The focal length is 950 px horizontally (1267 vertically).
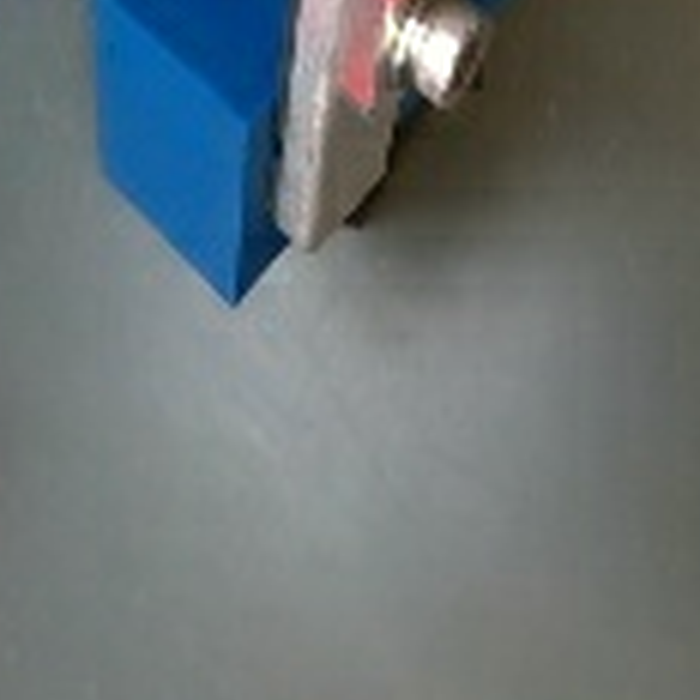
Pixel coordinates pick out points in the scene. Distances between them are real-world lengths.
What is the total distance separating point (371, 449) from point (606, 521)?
0.06m

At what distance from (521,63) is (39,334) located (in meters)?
0.14

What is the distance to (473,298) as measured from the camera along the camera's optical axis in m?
0.24

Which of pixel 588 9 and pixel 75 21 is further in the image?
pixel 75 21

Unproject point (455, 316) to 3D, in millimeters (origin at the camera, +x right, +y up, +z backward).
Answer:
(25, 6, -238)

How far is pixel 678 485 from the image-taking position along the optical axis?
23.0 cm

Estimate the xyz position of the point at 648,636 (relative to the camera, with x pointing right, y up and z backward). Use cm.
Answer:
(6.6, -4.9, -23.3)

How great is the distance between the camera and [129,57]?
5.62 inches

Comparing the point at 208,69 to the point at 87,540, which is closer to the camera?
the point at 208,69

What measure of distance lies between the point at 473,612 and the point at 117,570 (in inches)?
3.73

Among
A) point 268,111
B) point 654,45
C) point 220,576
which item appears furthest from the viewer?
point 220,576

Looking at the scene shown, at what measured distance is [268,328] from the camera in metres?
0.25

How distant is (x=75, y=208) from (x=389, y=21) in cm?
16.1

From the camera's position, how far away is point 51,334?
25.9 centimetres

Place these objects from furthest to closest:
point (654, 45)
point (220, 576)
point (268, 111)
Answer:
point (220, 576)
point (654, 45)
point (268, 111)

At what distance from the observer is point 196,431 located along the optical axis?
252mm

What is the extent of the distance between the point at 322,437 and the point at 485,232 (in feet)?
0.18

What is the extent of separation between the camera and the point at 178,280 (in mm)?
251

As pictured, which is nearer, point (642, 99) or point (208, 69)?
point (208, 69)

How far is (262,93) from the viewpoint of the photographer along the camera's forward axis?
0.14 m

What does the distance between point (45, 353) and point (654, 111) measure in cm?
16.3

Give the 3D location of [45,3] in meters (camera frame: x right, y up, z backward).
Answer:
(-0.086, 0.074, -0.256)

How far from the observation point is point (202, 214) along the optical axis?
5.84 inches
